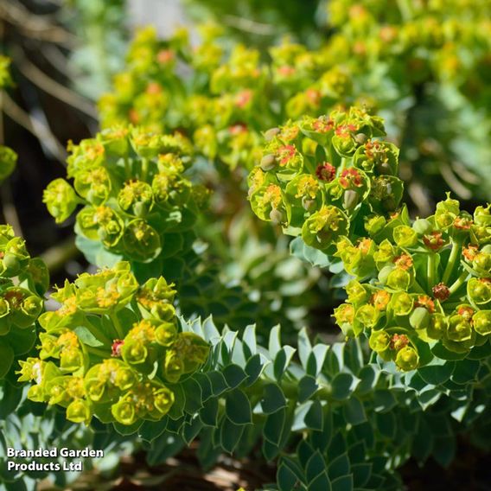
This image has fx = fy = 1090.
<question>is the point at x=212, y=109 nearer to camera compared to the green leaf at x=309, y=253
Answer yes or no.</question>
<answer>No</answer>
<question>Give the depth of the point at x=346, y=144 relative to the camera.</question>
<answer>422 millimetres</answer>
<question>What is the Euclidean distance between the point at x=346, y=144 and the green leaf at x=309, y=253?</question>
<answer>48 millimetres</answer>
<question>Is the point at x=143, y=162 at less than 300 millimetres from the camera? Answer yes or no.</question>
<answer>No</answer>
